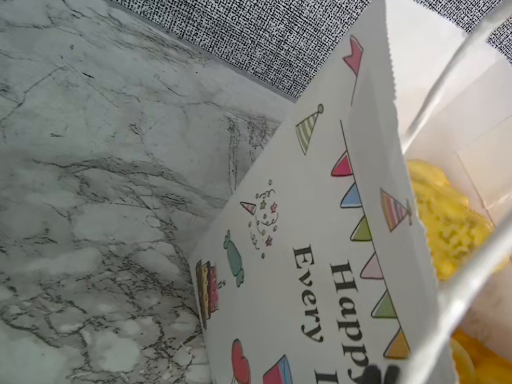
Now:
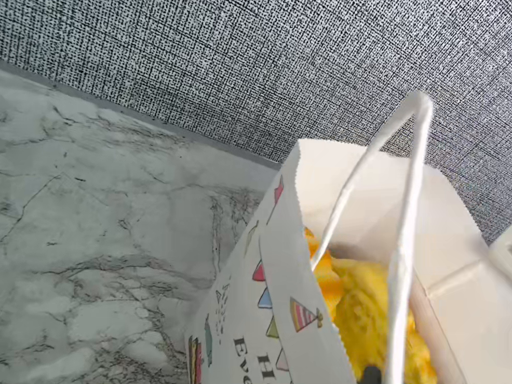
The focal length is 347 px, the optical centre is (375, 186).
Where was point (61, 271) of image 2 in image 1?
[66, 165]
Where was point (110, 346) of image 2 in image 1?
[118, 251]
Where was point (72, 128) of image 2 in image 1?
[80, 22]
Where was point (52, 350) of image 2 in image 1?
[55, 244]
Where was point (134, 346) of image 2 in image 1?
[144, 254]
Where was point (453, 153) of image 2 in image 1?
hidden
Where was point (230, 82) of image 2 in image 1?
out of view
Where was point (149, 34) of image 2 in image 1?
out of view
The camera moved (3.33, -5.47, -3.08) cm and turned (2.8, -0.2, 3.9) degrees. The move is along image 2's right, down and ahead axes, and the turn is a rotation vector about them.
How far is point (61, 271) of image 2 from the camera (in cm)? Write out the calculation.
In image 1: (66, 165)
Lens distortion: small, but non-square pixels can throw off triangulation
Estimated depth ≈ 30.1 cm
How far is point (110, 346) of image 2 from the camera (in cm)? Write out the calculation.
In image 1: (118, 251)
Lens distortion: small, but non-square pixels can throw off triangulation
Estimated depth ≈ 29.3 cm
